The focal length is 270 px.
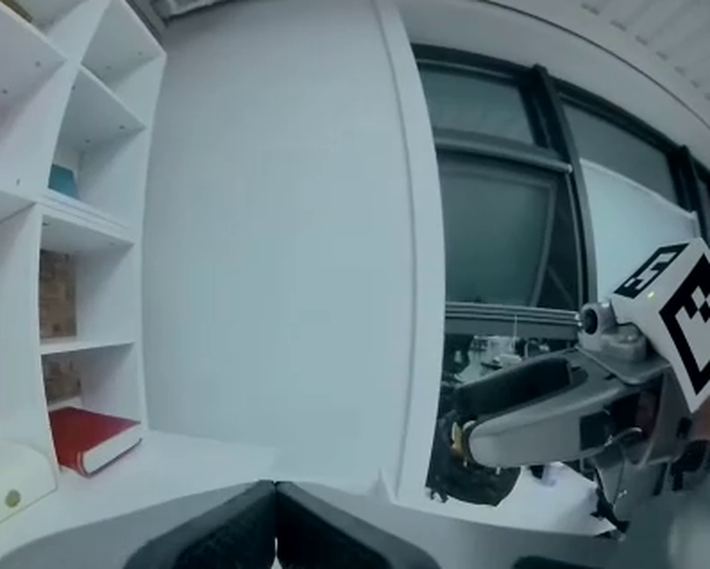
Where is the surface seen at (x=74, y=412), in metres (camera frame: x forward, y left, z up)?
(0.368, 0.664, -0.277)

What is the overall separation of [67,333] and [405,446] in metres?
1.15

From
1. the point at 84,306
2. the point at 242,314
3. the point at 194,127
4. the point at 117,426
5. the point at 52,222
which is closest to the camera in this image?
the point at 52,222

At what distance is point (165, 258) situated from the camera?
81.7 centimetres

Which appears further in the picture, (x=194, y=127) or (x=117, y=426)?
(x=194, y=127)

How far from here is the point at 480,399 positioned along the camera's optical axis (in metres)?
0.22

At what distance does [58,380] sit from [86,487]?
1.476ft

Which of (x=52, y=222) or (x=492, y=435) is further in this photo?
(x=52, y=222)

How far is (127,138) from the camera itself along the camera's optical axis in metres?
0.55

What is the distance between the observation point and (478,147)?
4.278 ft

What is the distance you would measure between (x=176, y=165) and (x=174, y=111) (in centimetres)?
28.2

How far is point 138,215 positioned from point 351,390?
2.611ft

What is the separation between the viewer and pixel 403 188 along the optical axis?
37.04 inches

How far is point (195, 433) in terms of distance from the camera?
733mm

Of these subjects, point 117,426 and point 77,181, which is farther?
point 77,181

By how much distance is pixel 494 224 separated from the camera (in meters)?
1.38

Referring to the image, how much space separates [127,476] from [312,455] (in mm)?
606

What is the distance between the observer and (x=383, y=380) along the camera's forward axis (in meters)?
0.84

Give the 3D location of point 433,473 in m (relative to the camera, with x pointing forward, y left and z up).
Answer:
(0.907, -0.349, -0.699)

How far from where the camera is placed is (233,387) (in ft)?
2.53

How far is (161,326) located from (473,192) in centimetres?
149.6

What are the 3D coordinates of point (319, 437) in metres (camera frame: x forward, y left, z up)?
(0.786, 0.097, -0.495)

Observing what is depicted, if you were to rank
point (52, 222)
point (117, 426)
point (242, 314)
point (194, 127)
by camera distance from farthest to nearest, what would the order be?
point (194, 127) > point (242, 314) > point (117, 426) > point (52, 222)
